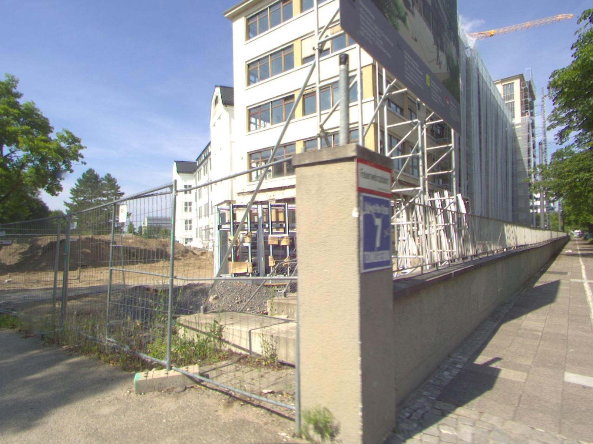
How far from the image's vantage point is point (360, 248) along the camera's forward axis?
2.30 metres

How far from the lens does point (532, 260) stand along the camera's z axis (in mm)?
12265

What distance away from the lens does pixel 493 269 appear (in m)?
6.51

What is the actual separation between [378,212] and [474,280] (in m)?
3.64

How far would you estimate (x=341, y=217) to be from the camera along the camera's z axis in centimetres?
234

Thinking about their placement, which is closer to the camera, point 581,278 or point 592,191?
point 581,278

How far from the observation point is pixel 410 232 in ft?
12.1

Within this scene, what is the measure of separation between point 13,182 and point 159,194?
25.0 metres

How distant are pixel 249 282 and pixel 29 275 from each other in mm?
13669

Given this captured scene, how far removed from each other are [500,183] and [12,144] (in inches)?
2313

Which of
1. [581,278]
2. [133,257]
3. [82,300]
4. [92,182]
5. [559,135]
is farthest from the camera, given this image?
[92,182]

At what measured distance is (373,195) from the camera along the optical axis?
2.42 m

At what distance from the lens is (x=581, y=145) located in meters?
21.4

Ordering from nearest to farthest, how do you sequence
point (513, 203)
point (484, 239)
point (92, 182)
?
point (484, 239) < point (513, 203) < point (92, 182)

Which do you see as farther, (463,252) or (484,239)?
(484,239)

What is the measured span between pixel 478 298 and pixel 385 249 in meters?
3.71

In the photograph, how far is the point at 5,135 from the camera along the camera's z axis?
2093 cm

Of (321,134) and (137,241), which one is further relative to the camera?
(137,241)

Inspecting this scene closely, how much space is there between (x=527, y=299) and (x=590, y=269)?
10464mm

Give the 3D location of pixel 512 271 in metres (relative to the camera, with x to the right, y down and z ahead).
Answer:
(4.91, 1.08, 8.40)

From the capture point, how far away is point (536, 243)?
15242 mm

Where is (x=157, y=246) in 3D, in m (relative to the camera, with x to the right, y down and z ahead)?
(-12.18, 2.07, 31.59)

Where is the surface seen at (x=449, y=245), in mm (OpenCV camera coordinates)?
(2004, 296, 4814)
